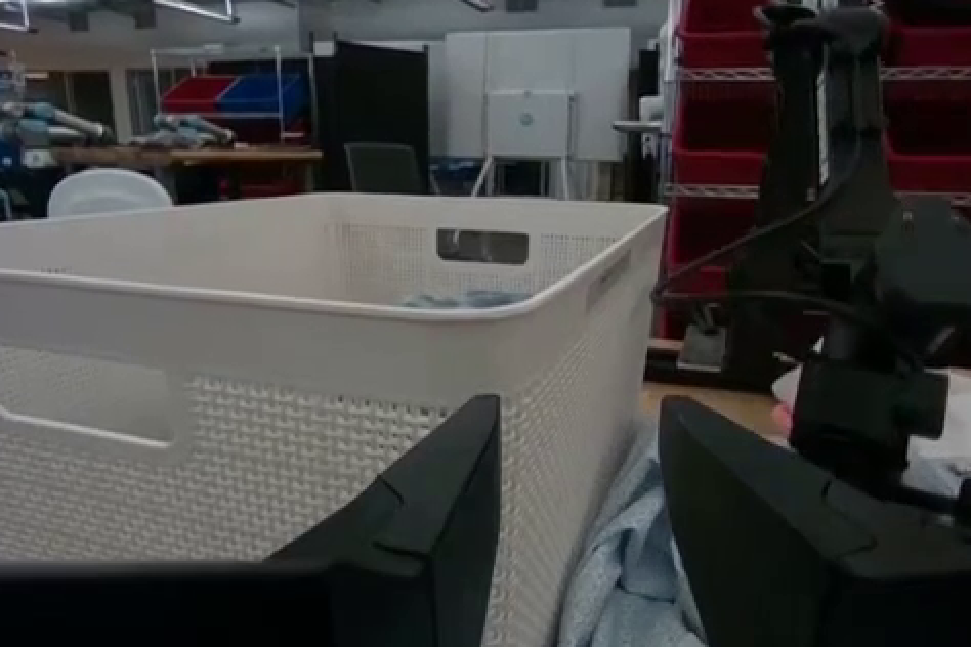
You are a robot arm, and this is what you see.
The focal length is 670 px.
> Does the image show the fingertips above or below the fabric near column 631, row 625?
Above.
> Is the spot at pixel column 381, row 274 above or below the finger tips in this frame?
Above.
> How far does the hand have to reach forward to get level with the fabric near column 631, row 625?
~0.124 m.
